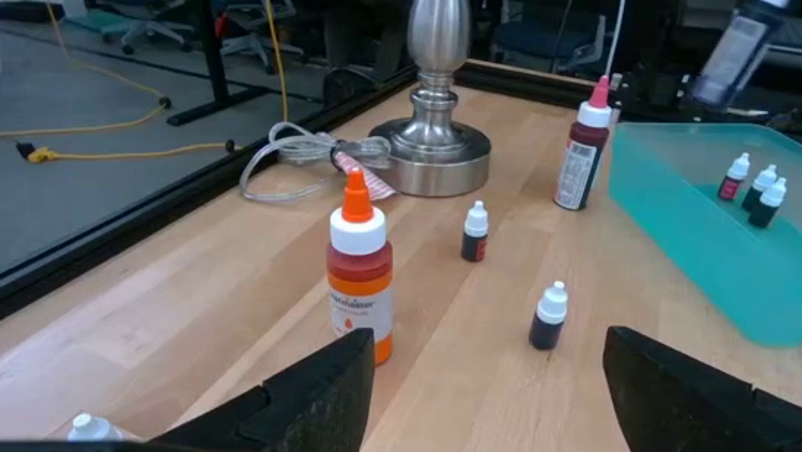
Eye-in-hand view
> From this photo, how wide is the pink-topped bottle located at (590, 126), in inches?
Looks like 1.2 in.
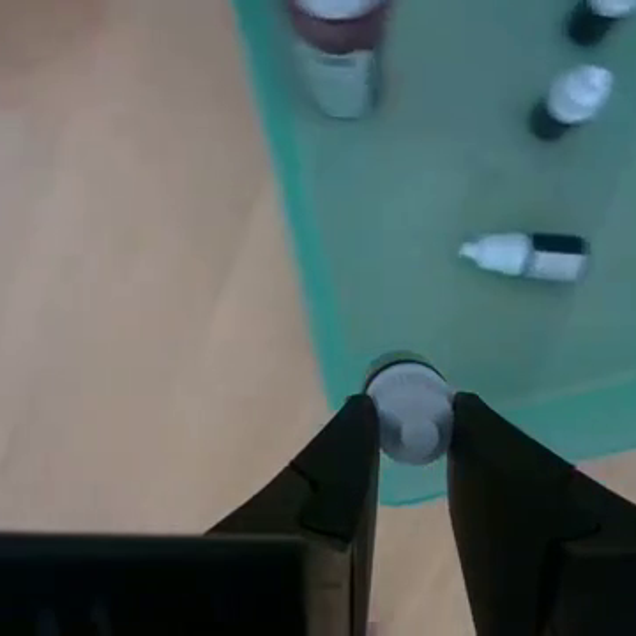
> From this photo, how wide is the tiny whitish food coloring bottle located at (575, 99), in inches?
Looks like 0.7 in.
